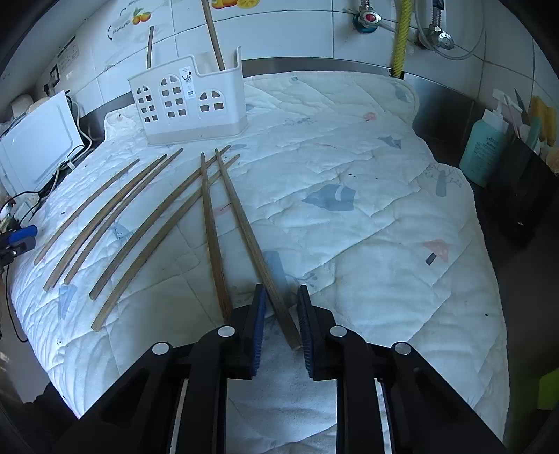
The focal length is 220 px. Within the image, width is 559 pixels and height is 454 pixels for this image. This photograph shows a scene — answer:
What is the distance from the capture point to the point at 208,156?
0.838ft

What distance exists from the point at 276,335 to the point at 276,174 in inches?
6.18

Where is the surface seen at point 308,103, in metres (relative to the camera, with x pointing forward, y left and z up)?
(0.338, -0.055, 0.246)

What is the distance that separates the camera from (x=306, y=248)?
0.151 metres

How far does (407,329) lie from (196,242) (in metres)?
0.161

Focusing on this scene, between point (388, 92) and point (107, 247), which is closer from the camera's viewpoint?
point (107, 247)

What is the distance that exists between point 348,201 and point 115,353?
22.0 centimetres

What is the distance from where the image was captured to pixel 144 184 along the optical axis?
22.4 cm

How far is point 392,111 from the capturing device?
0.310 metres

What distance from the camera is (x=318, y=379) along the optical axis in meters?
0.063

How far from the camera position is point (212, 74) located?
21.9 centimetres

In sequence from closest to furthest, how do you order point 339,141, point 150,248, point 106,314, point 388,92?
1. point 106,314
2. point 150,248
3. point 339,141
4. point 388,92

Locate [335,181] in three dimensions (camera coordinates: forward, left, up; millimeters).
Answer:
(199, -55, 55)

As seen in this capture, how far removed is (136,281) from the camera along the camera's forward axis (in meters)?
0.139

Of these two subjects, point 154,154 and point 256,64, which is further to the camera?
point 256,64

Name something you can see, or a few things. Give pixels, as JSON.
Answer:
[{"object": "yellow hose", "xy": [401, 35]}, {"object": "teal bottle", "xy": [484, 146]}]

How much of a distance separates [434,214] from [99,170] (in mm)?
514

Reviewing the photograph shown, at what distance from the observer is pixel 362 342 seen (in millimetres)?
68
